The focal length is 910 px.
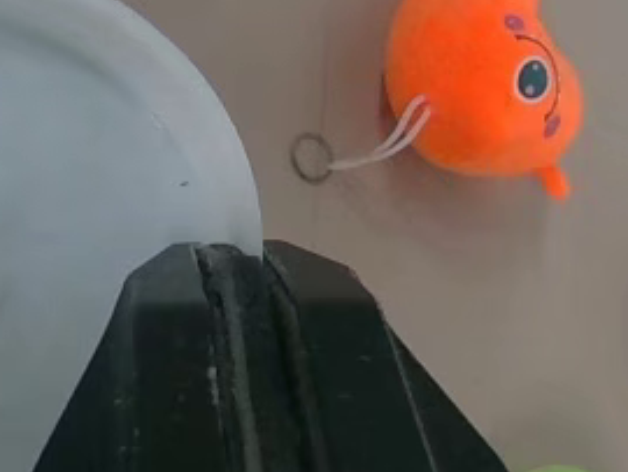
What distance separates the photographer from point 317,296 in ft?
0.266

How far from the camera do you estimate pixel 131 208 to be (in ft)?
0.335

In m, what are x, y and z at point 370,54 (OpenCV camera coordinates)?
(0.020, -0.068, 0.344)

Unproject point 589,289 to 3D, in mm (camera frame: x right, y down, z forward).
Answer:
(111, 21, 402)

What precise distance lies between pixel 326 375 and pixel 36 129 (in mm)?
47

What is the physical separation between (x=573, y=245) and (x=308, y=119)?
13.9 cm

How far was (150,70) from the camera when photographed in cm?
9.7

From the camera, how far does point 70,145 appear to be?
99 millimetres

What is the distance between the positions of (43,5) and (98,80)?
0.011 meters

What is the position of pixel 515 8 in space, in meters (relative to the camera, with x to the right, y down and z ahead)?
(0.069, -0.081, 0.333)

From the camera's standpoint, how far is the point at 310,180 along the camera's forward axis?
1.048 feet

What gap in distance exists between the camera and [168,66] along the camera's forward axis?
0.317ft

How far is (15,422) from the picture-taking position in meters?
0.099

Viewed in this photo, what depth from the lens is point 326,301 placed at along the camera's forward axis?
0.080m

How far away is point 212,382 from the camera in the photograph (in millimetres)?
68
